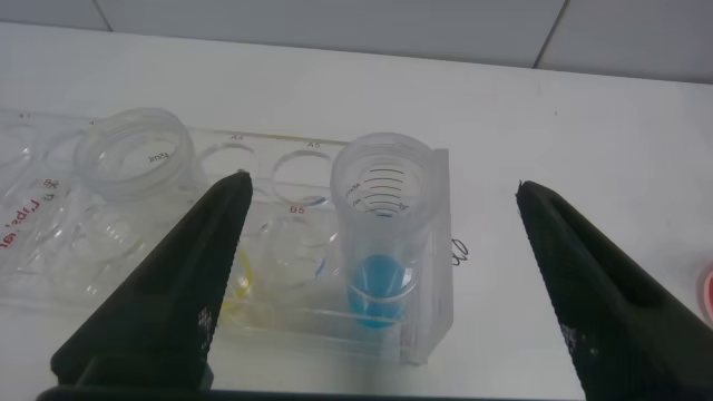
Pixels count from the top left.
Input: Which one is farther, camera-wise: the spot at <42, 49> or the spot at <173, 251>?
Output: The spot at <42, 49>
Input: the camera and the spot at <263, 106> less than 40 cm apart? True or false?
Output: True
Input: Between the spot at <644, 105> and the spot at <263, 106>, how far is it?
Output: 31.4 cm
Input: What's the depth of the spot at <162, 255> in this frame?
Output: 8.4 cm
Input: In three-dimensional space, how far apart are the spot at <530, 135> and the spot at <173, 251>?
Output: 26.8 cm
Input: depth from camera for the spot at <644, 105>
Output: 29.8 cm
